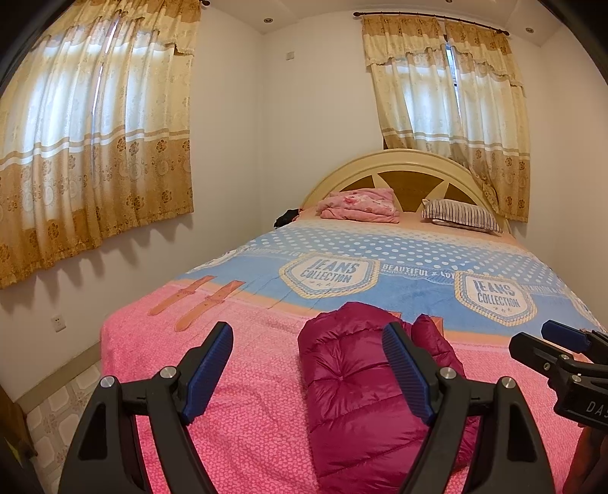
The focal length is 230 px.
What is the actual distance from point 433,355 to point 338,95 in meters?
2.17

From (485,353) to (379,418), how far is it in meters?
0.33

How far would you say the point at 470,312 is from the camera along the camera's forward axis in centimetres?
49.9

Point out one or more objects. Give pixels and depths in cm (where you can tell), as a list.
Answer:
- bedspread (247, 361): 38.5 cm
- curtains (95, 133)

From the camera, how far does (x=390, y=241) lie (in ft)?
3.47

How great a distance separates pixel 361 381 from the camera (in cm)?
25.9

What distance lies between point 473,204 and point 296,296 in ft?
5.18

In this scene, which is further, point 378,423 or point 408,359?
point 378,423

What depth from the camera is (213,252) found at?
185.3cm

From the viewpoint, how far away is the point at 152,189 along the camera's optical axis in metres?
1.17

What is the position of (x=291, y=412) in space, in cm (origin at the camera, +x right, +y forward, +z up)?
(-2.2, 29.0, -22.2)

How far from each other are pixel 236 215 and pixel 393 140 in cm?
153.9

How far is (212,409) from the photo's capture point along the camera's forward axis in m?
0.28

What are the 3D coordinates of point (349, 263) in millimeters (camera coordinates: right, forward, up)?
(151, 817, -12)

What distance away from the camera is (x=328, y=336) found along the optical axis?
1.111 ft

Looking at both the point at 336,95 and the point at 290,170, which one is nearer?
the point at 336,95

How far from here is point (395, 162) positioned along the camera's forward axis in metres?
1.69

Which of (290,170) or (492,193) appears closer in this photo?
(492,193)
